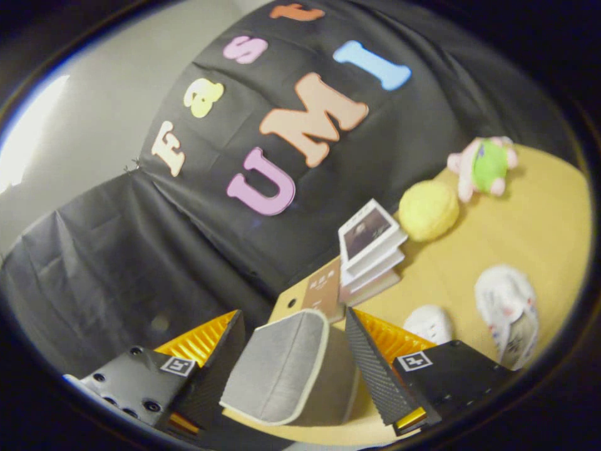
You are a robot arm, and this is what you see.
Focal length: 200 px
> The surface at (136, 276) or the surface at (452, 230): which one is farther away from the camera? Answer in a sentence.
Comparing how far the surface at (136, 276) and the surface at (452, 230) are from the camera, the farther is the surface at (136, 276).
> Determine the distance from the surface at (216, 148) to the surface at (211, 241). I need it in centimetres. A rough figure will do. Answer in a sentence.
A straight line from the surface at (216, 148) to the surface at (211, 241) would be 63 centimetres long.
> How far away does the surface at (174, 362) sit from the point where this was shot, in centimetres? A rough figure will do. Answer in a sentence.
The z-distance from the camera to the surface at (174, 362) is 6 centimetres.
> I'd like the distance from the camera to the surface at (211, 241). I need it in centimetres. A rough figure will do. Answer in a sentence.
From the viewpoint of this photo, the surface at (211, 241) is 117 centimetres away.
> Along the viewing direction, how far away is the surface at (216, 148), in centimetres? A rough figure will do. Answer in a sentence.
From the lens, the surface at (216, 148) is about 96 centimetres away.
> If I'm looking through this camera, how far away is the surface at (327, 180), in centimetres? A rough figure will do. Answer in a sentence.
Relative to the camera, the surface at (327, 180) sits at a depth of 89 centimetres.
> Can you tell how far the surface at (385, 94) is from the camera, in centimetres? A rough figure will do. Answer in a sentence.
The z-distance from the camera to the surface at (385, 94) is 60 centimetres.
